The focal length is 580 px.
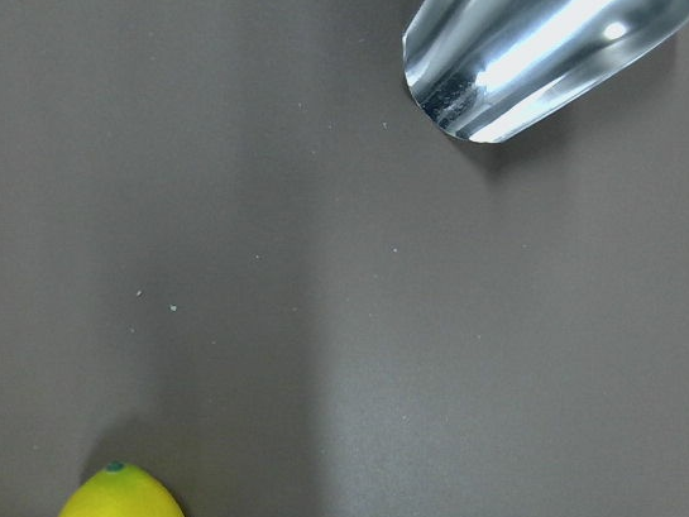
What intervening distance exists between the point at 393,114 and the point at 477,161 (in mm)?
48

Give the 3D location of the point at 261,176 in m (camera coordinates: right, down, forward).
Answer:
(-0.043, -0.042, 0.301)

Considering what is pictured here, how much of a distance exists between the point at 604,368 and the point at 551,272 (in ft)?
0.188

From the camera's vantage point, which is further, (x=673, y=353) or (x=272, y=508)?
(x=272, y=508)

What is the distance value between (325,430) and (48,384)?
15.1cm

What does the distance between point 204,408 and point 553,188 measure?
0.706ft

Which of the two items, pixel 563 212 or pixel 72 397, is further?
pixel 72 397

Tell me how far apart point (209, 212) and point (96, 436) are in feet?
0.449

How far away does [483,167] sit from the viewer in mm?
293

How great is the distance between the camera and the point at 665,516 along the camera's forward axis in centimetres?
30.4

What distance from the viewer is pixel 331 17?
0.291m

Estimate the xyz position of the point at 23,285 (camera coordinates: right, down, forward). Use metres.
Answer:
(-0.171, 0.014, 0.316)

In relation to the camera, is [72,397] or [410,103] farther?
[72,397]

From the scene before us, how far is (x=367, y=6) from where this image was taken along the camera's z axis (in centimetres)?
29.0

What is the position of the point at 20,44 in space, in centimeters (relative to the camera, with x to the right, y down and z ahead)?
(-16.7, -11.0, 30.4)

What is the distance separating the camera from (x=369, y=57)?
29.2 centimetres

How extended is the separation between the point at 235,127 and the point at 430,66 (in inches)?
4.02

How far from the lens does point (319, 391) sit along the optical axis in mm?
310

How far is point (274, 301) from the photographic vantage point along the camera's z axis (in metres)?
0.307

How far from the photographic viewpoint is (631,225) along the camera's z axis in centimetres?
29.1

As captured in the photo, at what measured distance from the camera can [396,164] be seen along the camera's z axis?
296 mm
